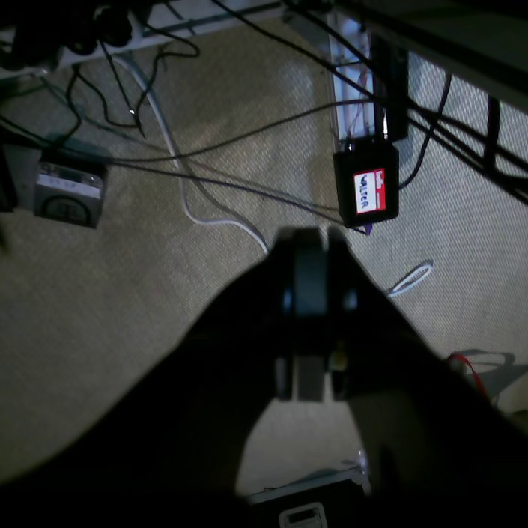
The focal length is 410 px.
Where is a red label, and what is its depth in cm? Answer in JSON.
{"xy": [367, 186], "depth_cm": 64.7}
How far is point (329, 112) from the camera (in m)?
0.608
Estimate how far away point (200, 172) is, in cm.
63.6
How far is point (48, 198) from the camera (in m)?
0.583
